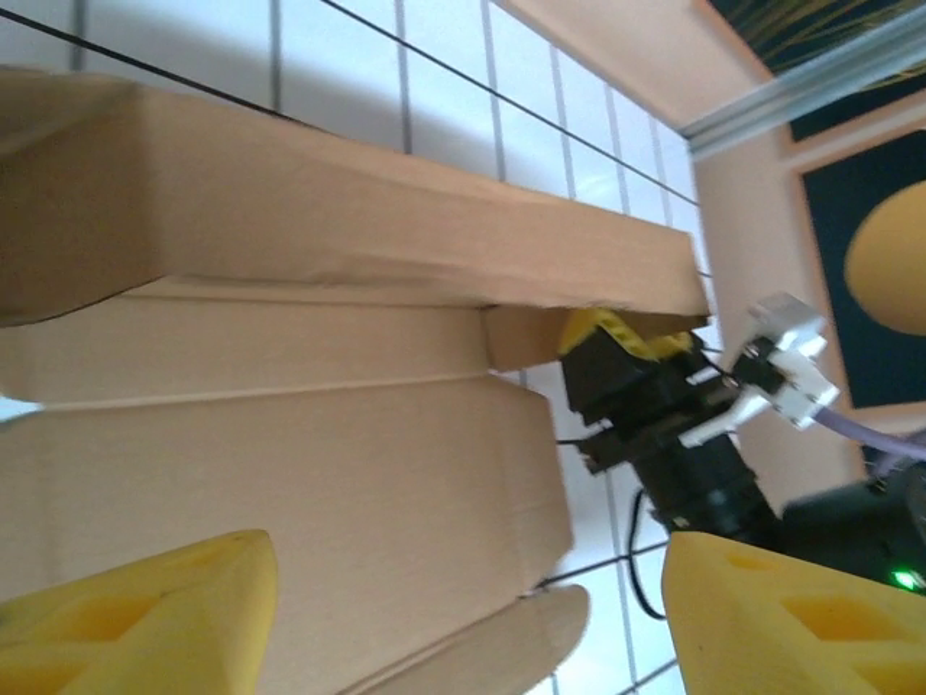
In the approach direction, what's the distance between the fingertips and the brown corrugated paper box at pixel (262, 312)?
21.5 centimetres.
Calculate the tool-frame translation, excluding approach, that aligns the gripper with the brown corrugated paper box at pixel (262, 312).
10.9 centimetres left, then 4.6 centimetres down.
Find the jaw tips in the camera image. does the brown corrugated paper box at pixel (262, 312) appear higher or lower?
Higher.
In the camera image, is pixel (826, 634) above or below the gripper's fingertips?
Below.
